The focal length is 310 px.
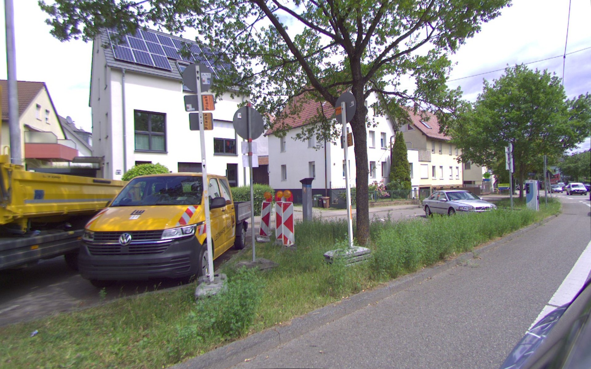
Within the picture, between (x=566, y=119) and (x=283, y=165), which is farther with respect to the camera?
(x=283, y=165)

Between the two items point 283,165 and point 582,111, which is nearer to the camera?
point 582,111

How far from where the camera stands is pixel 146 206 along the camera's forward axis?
4.94 m

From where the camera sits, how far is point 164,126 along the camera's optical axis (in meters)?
18.2

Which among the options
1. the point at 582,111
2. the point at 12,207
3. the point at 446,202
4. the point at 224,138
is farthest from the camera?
the point at 582,111

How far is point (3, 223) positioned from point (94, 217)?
1.22m

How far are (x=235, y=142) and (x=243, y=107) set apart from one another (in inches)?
626

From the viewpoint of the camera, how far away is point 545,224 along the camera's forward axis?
11371mm

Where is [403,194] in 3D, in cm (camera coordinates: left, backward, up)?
(-1100, -2993, -130)

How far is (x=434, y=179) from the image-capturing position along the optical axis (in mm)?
37723

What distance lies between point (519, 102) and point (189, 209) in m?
25.2

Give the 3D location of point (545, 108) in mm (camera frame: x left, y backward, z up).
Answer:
(-17593, -21128, 4805)

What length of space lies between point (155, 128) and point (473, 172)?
52775mm

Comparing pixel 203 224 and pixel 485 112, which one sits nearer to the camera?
pixel 203 224

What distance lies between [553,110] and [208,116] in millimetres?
24967

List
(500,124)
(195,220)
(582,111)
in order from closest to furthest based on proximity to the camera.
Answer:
(195,220)
(582,111)
(500,124)

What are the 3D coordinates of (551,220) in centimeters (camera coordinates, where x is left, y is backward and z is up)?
(-1053, -1236, -156)

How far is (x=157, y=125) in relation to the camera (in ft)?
71.2

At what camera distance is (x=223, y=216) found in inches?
245

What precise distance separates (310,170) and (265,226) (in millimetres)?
19564

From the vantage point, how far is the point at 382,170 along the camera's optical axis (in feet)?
121

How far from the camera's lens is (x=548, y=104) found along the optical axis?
67.7 ft

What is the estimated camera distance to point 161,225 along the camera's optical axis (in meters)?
4.49
